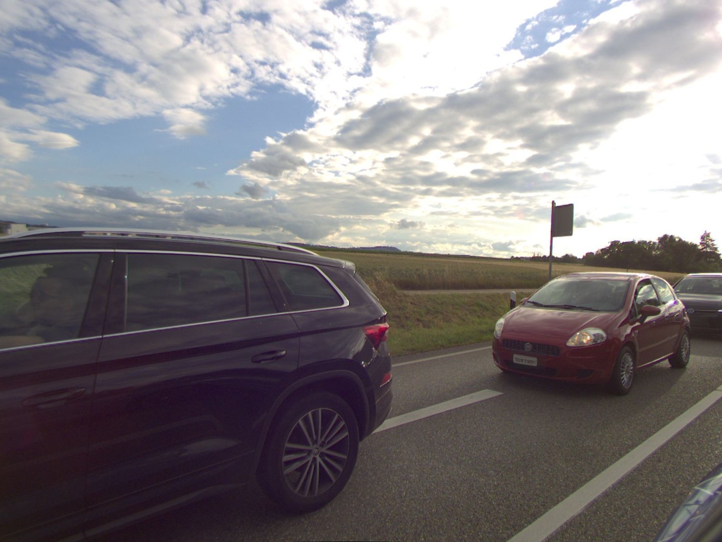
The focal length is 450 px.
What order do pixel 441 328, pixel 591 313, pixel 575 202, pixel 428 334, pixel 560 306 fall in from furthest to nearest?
pixel 575 202, pixel 441 328, pixel 428 334, pixel 560 306, pixel 591 313

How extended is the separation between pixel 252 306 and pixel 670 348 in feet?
21.6

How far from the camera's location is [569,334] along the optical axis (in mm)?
5433

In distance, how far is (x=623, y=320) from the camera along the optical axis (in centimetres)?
559

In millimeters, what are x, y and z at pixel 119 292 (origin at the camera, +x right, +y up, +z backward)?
(-1163, -99, -2128)

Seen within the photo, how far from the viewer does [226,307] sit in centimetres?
269

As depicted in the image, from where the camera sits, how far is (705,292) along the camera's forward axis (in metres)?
10.7

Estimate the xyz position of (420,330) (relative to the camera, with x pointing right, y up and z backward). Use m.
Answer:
(1.41, -1.36, -10.77)

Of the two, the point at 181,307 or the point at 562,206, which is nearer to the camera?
the point at 181,307

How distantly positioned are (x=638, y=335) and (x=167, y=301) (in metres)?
5.65

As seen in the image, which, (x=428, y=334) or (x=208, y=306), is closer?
(x=208, y=306)

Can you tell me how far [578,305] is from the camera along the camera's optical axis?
23.8ft

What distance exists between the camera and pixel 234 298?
108 inches

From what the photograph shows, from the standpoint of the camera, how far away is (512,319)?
6.17 metres

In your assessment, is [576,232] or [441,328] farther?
[576,232]

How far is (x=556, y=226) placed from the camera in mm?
15211

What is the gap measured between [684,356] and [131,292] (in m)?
7.84

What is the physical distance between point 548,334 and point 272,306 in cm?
402

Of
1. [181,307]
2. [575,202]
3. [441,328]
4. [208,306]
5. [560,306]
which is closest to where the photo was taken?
[181,307]

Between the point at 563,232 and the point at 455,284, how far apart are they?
7933 millimetres

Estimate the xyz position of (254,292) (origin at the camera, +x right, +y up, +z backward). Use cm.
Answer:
(-63, -12, -261)

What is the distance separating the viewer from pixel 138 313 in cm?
230

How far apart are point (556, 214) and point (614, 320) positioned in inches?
416
